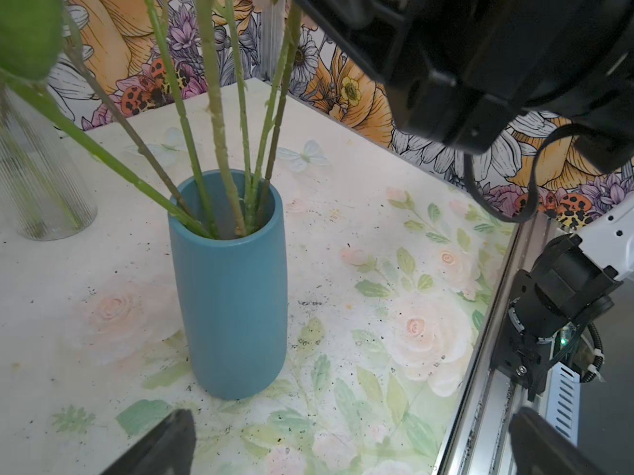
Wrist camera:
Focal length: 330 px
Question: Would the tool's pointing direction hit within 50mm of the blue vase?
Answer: no

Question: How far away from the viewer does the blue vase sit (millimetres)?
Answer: 209mm

